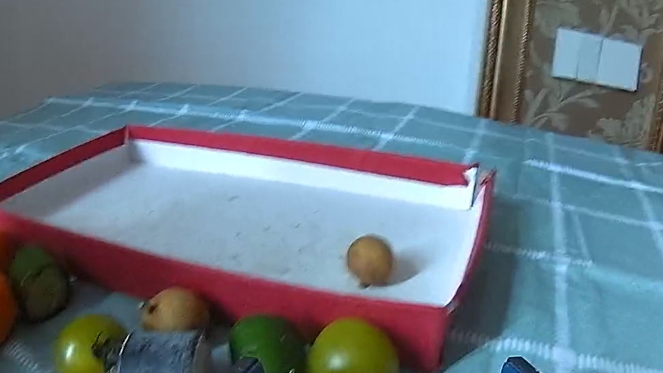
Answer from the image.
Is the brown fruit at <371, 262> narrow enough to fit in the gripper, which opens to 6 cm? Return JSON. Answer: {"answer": true}
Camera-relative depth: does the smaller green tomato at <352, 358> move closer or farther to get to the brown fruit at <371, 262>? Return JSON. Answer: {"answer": "farther"}
